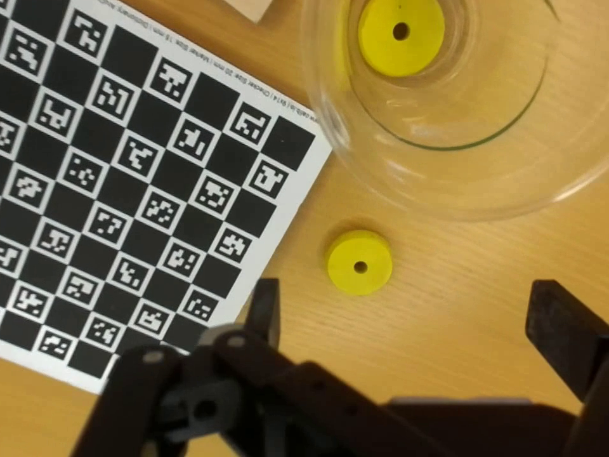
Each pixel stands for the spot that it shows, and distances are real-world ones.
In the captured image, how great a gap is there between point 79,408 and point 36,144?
0.582 feet

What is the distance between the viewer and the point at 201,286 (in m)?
0.249

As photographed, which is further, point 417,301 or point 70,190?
point 417,301

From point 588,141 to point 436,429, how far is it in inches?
7.88

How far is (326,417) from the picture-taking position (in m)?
0.082

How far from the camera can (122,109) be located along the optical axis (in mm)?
218

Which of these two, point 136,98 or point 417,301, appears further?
point 417,301

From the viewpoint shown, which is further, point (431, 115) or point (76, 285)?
point (76, 285)

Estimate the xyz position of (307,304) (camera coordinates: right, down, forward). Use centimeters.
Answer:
(0.2, 4.4, 27.0)

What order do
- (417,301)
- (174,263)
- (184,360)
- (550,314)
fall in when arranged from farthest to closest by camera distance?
(417,301) > (174,263) > (550,314) > (184,360)

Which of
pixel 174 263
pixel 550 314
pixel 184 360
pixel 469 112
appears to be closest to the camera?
pixel 184 360

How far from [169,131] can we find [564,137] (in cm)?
19.3

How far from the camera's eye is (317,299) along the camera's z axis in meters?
0.268

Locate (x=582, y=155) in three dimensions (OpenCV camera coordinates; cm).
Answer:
(14.0, -3.7, 23.1)

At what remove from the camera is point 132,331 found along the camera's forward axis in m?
0.258

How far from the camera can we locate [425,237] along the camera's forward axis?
25.1 centimetres

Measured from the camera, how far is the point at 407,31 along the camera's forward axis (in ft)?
0.670

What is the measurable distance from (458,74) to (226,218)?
132 millimetres

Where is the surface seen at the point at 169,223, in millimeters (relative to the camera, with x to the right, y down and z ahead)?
(-68, -2, 237)

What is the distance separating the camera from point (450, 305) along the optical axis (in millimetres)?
268

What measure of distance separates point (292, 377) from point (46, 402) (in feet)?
0.914

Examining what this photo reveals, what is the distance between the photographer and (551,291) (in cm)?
14.3

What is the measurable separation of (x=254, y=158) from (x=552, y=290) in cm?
14.2
